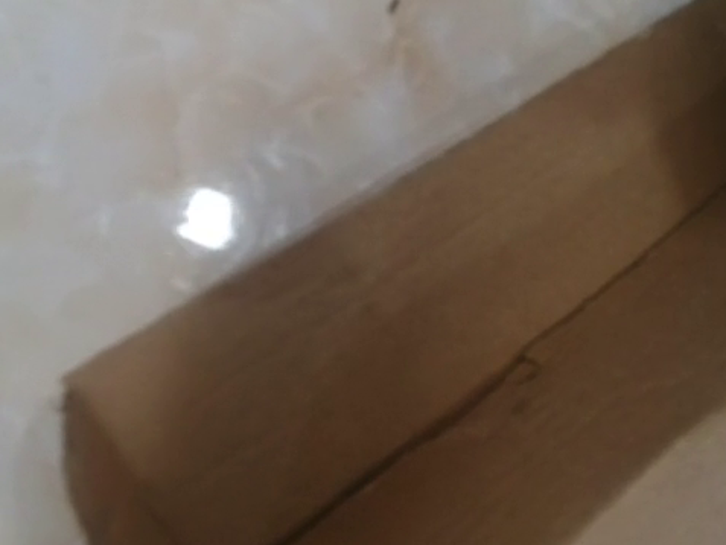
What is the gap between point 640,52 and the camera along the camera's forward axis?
0.170 meters

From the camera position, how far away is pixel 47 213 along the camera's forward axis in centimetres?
11.6

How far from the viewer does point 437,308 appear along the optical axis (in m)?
0.145

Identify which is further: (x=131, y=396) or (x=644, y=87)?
(x=644, y=87)

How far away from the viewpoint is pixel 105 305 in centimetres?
12.0

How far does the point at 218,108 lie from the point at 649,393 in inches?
3.43

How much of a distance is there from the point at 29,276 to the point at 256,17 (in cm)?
5.9

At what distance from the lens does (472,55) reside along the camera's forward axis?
6.02 inches

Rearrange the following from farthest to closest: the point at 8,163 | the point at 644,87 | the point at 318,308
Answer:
the point at 644,87
the point at 318,308
the point at 8,163

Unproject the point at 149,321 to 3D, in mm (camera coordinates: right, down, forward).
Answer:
(-35, 8, 123)

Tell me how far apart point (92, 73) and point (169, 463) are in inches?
2.53

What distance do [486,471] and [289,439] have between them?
0.033m

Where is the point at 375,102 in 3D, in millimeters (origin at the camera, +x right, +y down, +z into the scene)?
(2, -32, 143)

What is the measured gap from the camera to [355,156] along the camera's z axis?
5.54 inches

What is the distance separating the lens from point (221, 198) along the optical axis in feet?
0.423

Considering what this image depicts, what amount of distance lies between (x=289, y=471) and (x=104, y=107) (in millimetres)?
68

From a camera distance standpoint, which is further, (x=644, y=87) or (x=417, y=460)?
(x=644, y=87)

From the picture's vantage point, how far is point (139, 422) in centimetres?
11.9

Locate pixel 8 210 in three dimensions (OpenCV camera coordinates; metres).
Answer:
(-0.055, -0.009, 0.113)

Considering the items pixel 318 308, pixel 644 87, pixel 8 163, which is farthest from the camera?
pixel 644 87

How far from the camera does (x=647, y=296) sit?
0.499 feet

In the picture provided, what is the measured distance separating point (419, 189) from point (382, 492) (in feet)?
0.181
